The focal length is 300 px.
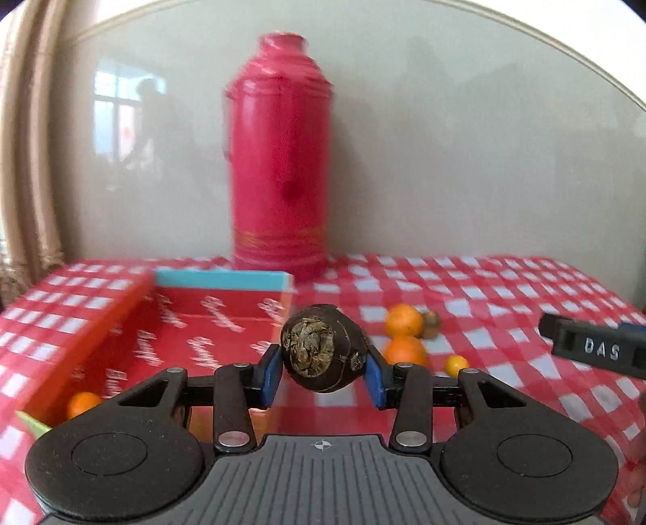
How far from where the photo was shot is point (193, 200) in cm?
50.4

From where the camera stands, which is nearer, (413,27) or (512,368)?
(512,368)

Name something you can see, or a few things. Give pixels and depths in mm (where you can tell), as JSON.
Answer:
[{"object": "tall red thermos", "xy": [280, 161], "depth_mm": 332}, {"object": "dark round fruit", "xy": [320, 348], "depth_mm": 125}, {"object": "red box", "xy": [194, 323], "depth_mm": 314}, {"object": "brownish fruit", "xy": [431, 318], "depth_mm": 298}, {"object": "small yellow fruit", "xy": [456, 364]}, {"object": "desk", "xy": [504, 306], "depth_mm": 363}]

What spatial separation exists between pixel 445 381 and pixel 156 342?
0.926 ft

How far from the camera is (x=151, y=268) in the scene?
0.46 meters

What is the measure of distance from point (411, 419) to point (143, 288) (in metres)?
0.31

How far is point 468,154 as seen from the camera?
485mm

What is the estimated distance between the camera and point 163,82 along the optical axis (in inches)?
16.24

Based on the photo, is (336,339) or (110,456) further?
(336,339)

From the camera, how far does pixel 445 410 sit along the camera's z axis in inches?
8.03

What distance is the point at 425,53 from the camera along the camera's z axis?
41.1 centimetres

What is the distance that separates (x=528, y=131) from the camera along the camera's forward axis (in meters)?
0.46

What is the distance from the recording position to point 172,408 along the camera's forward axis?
0.231 ft

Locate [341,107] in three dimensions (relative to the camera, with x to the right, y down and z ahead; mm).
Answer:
(31, -290, 453)

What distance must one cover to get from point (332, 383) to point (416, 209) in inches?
18.35

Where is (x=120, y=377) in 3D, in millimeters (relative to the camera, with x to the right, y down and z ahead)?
(-185, 90, 221)

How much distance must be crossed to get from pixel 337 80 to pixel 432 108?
17.5 centimetres

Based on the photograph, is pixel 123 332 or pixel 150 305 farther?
pixel 150 305
